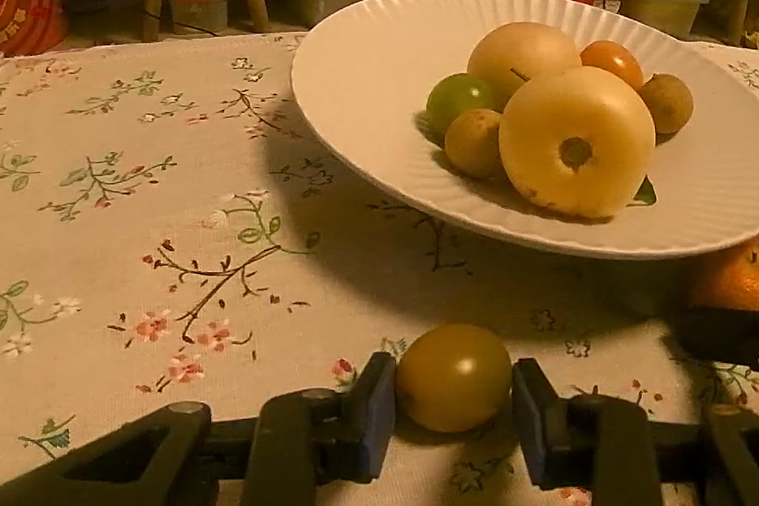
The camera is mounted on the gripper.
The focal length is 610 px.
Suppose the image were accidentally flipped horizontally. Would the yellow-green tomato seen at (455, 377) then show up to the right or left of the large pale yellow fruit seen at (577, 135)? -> right
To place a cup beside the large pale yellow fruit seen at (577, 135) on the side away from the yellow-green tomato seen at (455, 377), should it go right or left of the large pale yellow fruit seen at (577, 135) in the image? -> right
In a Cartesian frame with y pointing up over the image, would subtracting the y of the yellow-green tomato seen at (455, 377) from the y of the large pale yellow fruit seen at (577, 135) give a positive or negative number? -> positive
